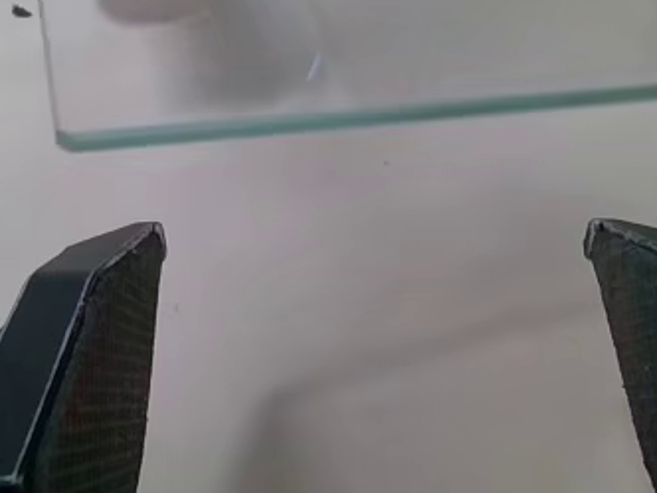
| distance from camera to pixel <369, 468> (centimetres) | 13 |
| pixel <68, 294> depth (from camera) (centimetres) | 7 |
| depth order pixel <266, 474> vs pixel <612, 226> - farther | pixel <266, 474> |
| 3D distance between pixel <369, 468> and pixel <325, 309> (centimetres) | 3 |
